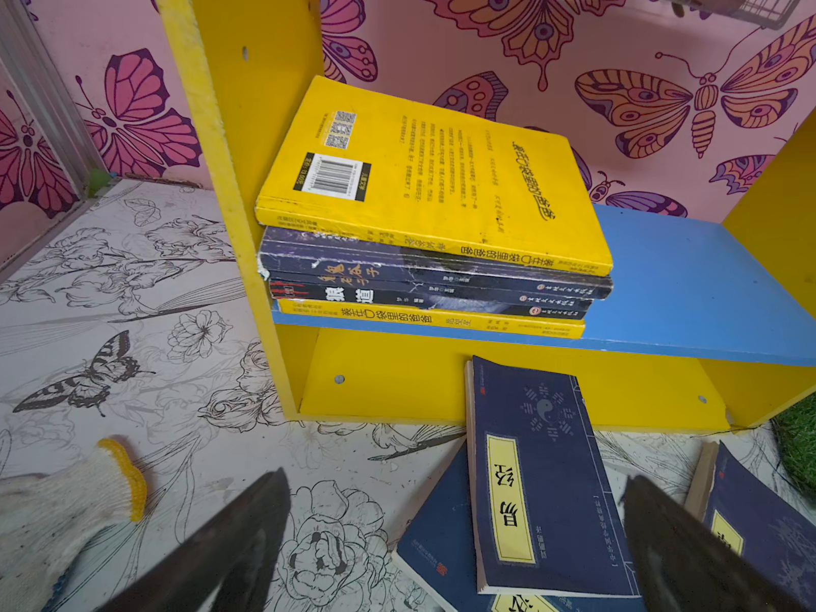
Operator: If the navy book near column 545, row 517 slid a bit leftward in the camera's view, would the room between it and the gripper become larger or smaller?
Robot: smaller
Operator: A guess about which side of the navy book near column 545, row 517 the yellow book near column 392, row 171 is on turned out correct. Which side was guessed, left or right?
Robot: left
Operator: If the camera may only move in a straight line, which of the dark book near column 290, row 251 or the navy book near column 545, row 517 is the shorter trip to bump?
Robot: the dark book
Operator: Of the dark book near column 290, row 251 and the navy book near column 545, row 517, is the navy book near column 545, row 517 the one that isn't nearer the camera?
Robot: yes
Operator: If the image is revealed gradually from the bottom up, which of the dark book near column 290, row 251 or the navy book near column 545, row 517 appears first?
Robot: the navy book
